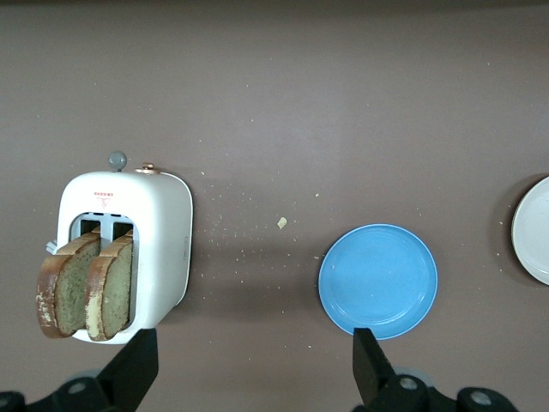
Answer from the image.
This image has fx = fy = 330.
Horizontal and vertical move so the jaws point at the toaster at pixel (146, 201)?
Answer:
left by 152 millimeters, then up by 51 millimeters
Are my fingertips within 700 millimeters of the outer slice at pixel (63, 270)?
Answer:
yep
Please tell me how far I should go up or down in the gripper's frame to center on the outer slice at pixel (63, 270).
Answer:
down by 20 millimeters
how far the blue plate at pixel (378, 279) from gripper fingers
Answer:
448 millimeters
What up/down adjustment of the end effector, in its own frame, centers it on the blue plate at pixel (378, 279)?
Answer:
down by 92 millimeters
